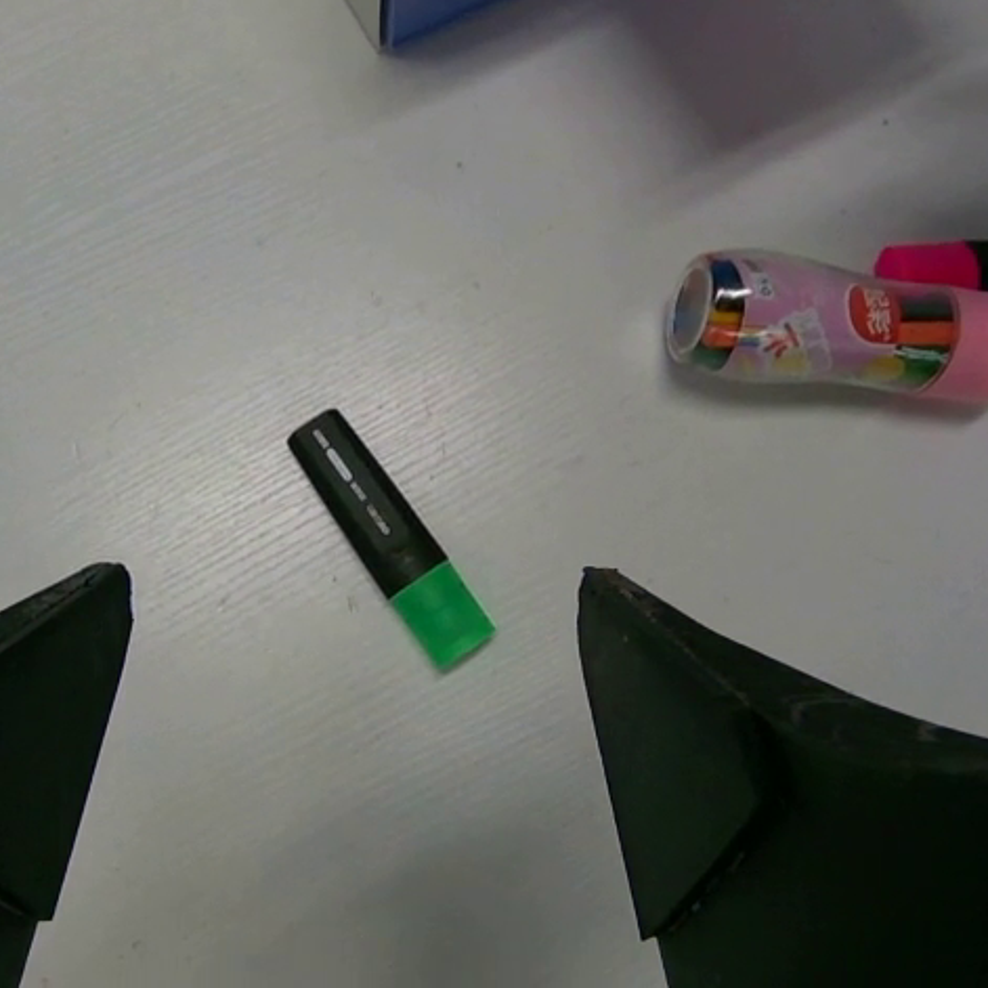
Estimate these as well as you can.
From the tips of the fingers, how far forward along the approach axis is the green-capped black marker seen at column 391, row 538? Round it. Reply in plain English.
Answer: 10 centimeters ahead.
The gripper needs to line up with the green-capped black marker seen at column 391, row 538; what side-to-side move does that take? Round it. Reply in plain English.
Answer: Should be 1 centimeter to the right.
